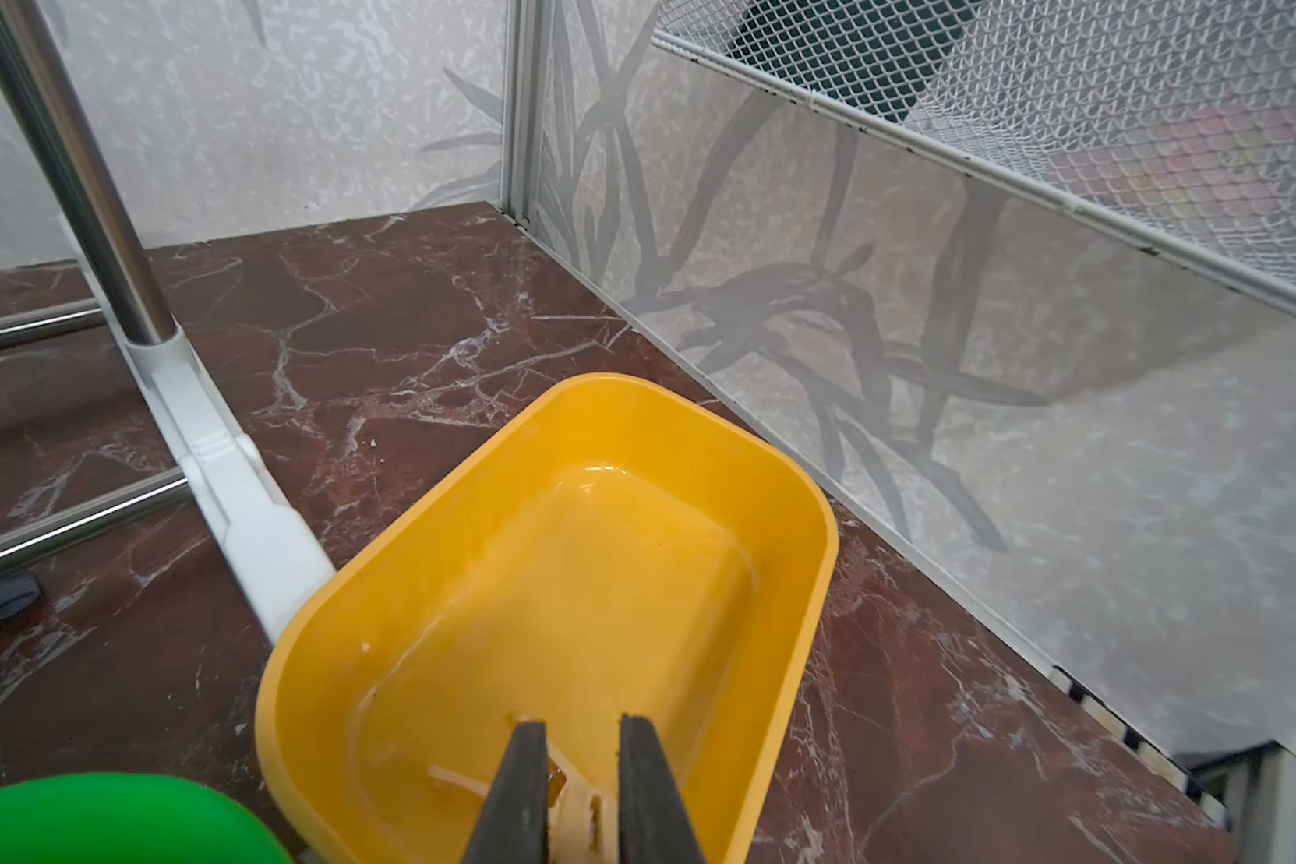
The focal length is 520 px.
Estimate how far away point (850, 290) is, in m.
0.384
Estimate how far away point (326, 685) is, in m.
0.193
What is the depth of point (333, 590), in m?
0.190
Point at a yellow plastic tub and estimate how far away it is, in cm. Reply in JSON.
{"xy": [606, 573], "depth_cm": 28.8}
